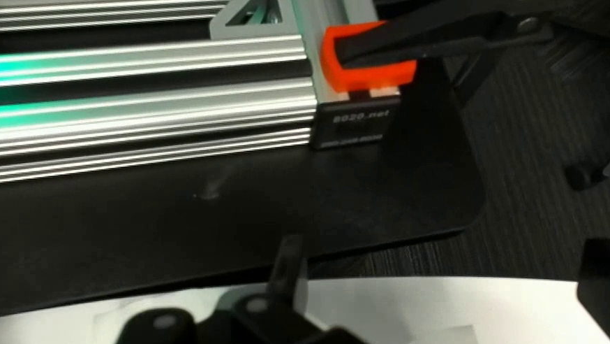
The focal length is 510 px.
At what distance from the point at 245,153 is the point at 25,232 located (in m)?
0.096

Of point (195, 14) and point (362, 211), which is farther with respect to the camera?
point (195, 14)

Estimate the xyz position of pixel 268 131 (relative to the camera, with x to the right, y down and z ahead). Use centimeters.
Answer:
(-1.6, -1.8, 22.9)

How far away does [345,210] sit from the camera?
0.238m

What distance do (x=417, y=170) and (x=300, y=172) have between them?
5.8cm

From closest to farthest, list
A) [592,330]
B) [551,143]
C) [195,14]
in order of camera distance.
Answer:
[592,330]
[195,14]
[551,143]

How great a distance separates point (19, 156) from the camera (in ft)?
0.680

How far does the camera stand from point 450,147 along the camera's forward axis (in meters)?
0.258

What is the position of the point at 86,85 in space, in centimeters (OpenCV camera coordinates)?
(-8.4, -3.3, 20.7)

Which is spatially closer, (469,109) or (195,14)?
(195,14)

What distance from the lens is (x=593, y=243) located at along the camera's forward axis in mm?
147

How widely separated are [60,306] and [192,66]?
0.363 ft

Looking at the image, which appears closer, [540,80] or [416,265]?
[416,265]

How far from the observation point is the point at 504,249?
1056 millimetres

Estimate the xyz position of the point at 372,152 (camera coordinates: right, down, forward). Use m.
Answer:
(0.033, -0.009, 0.252)

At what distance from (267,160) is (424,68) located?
100 mm

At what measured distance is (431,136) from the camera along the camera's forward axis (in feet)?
0.850

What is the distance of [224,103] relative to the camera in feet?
0.692

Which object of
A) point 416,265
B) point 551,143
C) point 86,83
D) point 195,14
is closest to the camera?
point 86,83

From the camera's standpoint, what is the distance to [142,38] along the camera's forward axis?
26.0cm

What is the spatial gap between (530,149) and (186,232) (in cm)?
109.3

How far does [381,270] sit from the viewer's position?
0.242 metres

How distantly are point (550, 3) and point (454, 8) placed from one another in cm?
4.3
